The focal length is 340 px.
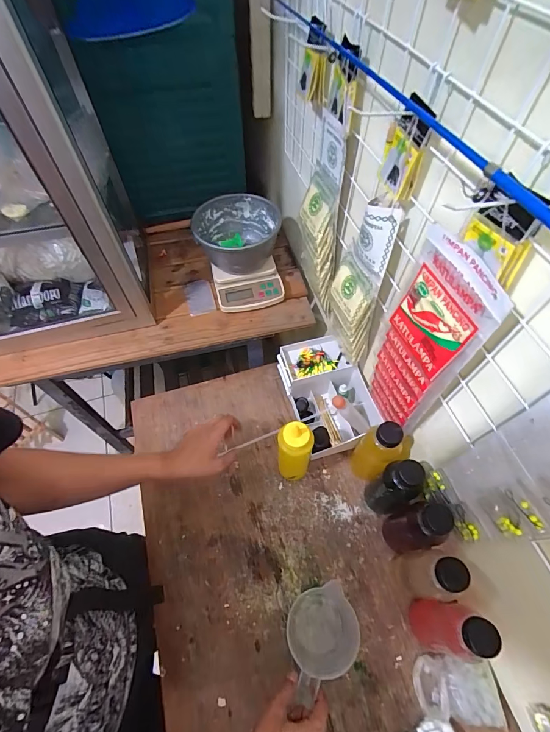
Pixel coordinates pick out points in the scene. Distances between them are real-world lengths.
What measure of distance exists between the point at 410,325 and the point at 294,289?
1.542 feet

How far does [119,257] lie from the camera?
682mm

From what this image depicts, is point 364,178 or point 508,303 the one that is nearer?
point 508,303

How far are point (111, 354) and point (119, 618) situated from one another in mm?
512

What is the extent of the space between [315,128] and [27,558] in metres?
0.726

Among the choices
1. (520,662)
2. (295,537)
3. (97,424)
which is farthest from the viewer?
(97,424)

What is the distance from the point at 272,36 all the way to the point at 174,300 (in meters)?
0.542

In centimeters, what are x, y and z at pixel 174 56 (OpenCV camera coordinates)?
(-18.7, -57.3, 63.8)

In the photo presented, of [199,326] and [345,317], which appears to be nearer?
[345,317]

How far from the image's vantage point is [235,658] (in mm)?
552

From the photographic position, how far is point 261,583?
607 millimetres

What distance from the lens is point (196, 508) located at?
0.675 m

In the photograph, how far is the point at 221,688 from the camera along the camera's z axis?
1.746ft

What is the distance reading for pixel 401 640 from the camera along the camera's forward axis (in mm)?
560

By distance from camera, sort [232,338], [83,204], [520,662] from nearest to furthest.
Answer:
[520,662], [83,204], [232,338]

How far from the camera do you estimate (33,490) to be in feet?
1.465

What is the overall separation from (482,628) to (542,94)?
557 millimetres

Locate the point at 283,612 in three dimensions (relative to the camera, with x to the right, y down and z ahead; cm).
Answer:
(1.5, 41.9, 58.4)

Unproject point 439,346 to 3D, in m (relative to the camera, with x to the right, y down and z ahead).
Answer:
(0.186, -0.022, 0.390)

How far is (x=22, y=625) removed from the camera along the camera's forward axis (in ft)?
0.853

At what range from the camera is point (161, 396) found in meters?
0.799

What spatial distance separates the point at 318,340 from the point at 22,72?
0.618m

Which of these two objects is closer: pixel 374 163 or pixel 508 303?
pixel 508 303
